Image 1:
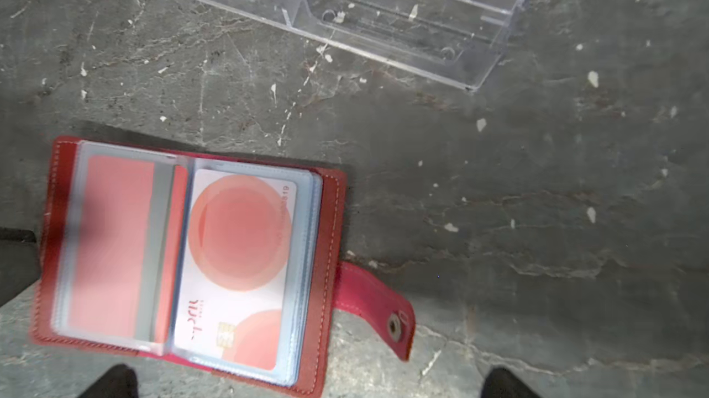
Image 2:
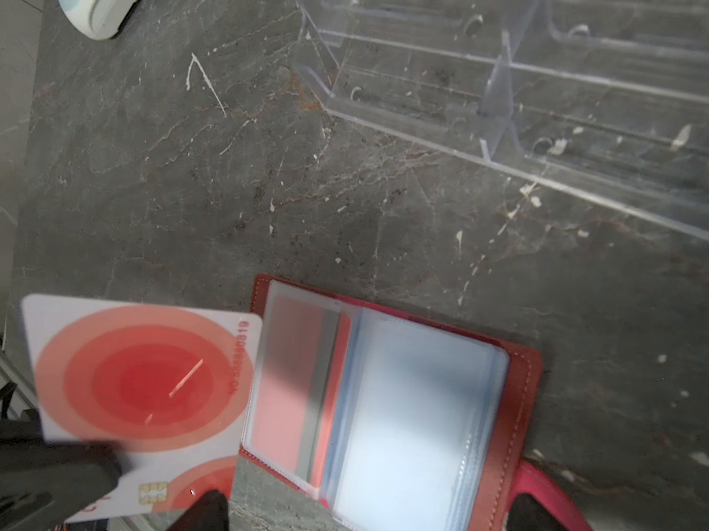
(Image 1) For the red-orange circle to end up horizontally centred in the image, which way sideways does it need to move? right
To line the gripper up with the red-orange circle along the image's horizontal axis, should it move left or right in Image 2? left
